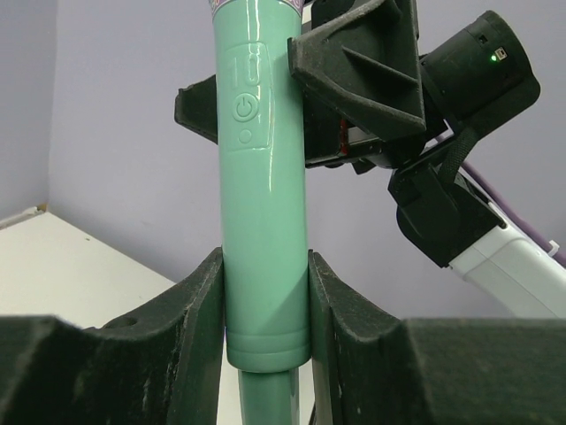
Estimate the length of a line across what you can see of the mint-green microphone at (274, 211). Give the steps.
Physical span ≈ 3.0 cm
Opposite edges: (221, 213), (305, 211)
Span in pixels = √((305 - 221)² + (213 - 211)²) = 84 px
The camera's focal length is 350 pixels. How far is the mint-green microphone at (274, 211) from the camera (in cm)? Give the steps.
Depth = focal length · physical span / span in pixels = 350 · 3.0 / 84 = 12.5 cm
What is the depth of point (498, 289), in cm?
26.8
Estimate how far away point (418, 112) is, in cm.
15.7
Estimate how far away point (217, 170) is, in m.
0.665
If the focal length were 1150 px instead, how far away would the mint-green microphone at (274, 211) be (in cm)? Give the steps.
Depth = focal length · physical span / span in pixels = 1150 · 3.0 / 84 = 41.1 cm
